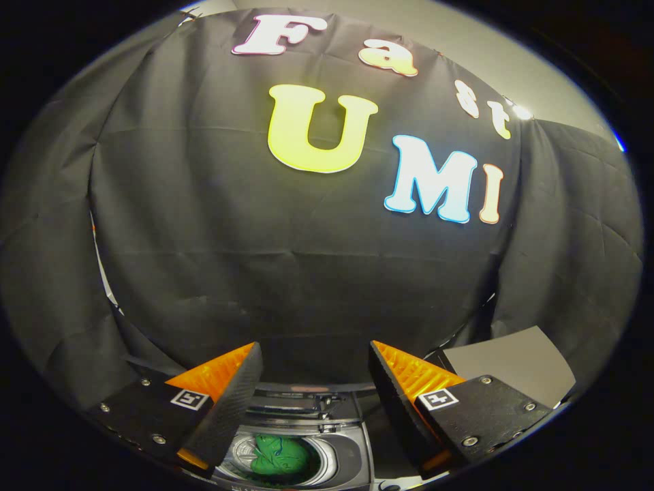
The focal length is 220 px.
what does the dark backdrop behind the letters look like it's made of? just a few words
black fabric, a bit wrinkled
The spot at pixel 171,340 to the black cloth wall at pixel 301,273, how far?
53.5 cm
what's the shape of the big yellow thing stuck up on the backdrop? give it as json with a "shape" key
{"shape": "letter U"}
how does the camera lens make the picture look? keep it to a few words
fisheye distortion with dark corners
